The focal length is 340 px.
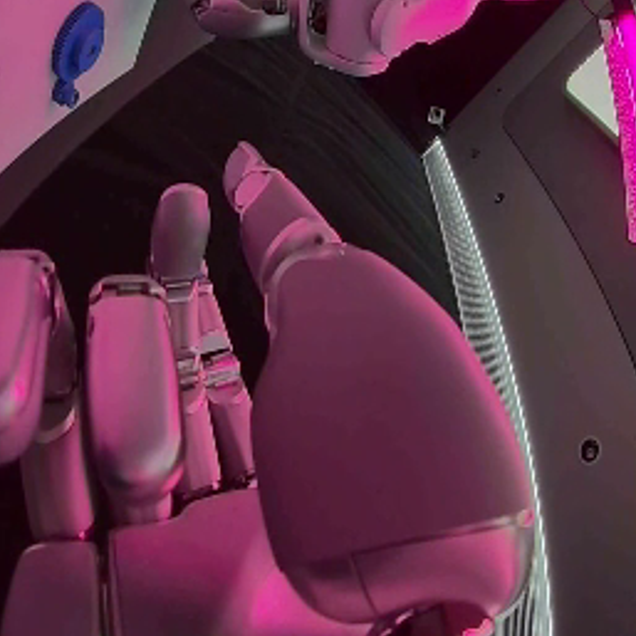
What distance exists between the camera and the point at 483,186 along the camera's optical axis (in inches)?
83.94

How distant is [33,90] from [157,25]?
0.825ft

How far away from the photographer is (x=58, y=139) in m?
0.281

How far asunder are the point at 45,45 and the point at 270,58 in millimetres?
1858

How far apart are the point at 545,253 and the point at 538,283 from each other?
144 millimetres

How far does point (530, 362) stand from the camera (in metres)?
1.412

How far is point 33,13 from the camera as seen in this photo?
0.437 feet

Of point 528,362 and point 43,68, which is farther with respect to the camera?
point 528,362

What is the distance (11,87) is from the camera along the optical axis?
0.153 m

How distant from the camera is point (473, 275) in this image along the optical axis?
194.0 centimetres

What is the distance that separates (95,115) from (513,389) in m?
1.701

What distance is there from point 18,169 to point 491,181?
2.467 m

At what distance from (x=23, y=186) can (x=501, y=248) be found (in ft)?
6.938

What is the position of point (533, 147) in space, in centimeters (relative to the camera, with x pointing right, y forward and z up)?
(142.4, 182.4, 85.3)

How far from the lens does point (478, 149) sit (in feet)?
7.570

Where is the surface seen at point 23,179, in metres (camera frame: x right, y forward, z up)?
(-0.305, 0.247, 0.114)

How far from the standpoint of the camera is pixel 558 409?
121.8 cm

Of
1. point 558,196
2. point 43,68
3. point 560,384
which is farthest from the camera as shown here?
point 558,196

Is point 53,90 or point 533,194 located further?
point 533,194

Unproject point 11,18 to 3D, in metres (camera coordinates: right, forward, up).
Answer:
(-0.189, 0.116, 0.151)

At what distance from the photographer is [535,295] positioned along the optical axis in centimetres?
150.9

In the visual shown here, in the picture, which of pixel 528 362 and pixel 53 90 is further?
pixel 528 362

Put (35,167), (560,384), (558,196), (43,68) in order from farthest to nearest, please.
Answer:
(558,196) → (560,384) → (35,167) → (43,68)
